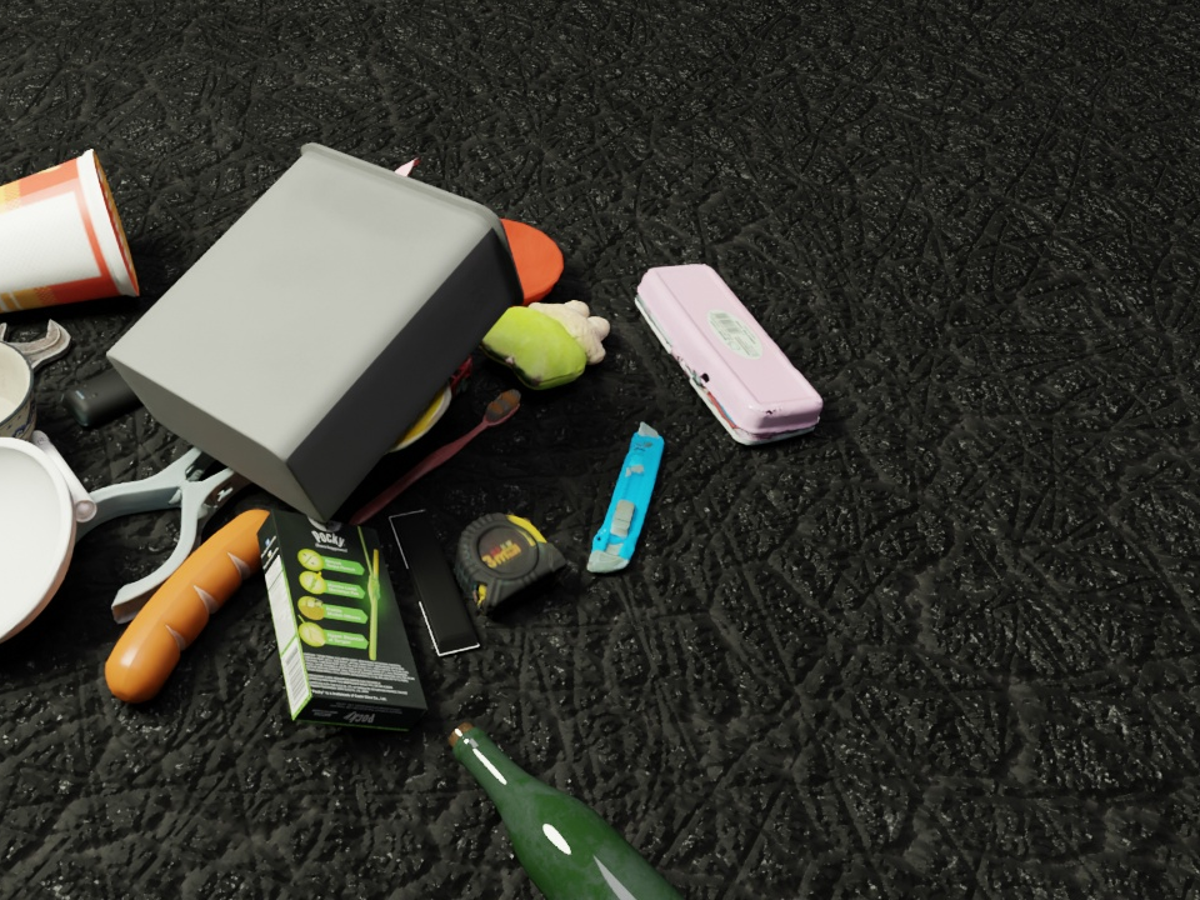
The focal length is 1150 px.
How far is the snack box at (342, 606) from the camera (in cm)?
73.2
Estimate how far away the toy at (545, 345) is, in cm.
94.6
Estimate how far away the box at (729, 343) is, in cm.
95.3
